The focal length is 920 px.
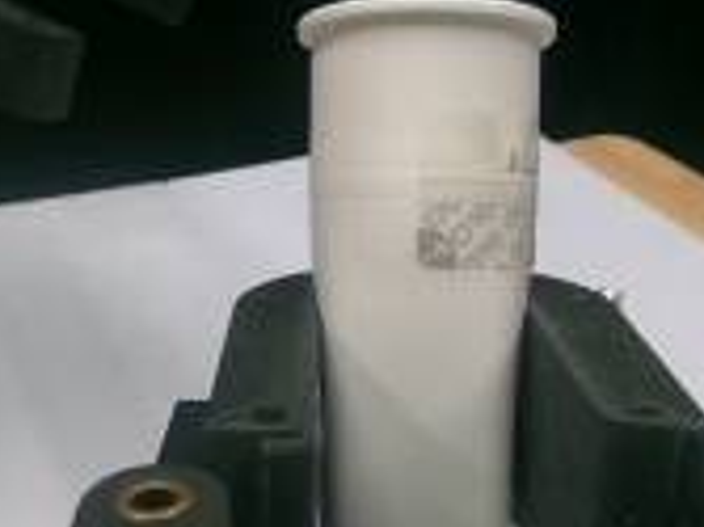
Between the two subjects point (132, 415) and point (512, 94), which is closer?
point (512, 94)

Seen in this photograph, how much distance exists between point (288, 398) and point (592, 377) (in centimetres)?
2.6

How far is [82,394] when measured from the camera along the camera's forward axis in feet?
1.177

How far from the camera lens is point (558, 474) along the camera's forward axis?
0.273 ft

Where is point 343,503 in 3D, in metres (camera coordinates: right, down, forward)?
(-0.001, 0.024, 0.092)

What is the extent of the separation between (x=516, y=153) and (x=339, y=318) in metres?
0.024

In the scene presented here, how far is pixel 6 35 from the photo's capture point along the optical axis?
0.208 meters

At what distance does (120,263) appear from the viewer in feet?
1.455

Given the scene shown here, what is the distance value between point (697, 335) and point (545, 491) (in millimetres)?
372

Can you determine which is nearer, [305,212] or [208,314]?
[208,314]

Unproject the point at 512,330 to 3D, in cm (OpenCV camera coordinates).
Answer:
(1.6, 0.7, 9.4)

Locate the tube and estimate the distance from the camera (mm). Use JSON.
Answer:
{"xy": [423, 212], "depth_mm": 90}

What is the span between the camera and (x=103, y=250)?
0.452 m

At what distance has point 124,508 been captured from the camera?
65 millimetres

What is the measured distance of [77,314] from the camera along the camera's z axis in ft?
1.327

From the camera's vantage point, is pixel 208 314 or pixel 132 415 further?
pixel 208 314

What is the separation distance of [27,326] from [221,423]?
34.6 cm

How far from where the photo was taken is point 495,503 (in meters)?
0.093
